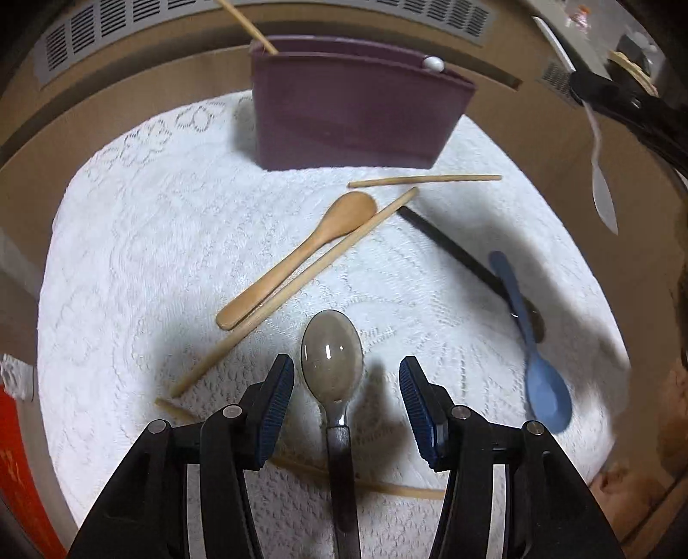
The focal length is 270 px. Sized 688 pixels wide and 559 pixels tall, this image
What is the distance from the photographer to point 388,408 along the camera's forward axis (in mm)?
134

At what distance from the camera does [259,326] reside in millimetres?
142

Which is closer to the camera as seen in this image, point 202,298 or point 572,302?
point 202,298

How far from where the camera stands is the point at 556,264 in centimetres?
22.0

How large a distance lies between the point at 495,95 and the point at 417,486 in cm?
56.0

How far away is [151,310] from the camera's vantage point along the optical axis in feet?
0.431

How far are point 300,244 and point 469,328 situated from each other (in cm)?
12.6

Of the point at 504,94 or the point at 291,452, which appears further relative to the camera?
the point at 504,94

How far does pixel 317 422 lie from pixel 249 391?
50 millimetres

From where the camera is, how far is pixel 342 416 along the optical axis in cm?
11.9

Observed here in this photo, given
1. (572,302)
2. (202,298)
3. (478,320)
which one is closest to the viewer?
(202,298)

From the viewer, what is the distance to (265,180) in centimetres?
19.2

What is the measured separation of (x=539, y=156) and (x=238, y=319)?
83.7cm

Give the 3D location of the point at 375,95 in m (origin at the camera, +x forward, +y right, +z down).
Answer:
(0.151, 0.022, -0.139)

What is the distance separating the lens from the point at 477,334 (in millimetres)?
164

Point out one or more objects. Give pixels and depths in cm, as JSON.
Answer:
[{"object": "blue spoon", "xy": [538, 366], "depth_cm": 15.4}, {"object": "metal spoon", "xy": [333, 357], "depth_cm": 12.4}, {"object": "wooden spoon", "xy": [301, 258], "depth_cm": 16.2}, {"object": "dark utensil", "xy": [456, 250], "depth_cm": 19.3}, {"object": "long wooden chopstick", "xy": [301, 284], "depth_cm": 15.6}, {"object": "purple holder", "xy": [357, 108], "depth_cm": 16.0}]

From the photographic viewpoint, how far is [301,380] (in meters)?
0.134

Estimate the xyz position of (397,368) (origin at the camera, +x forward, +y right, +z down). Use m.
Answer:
(0.145, 0.031, 0.045)
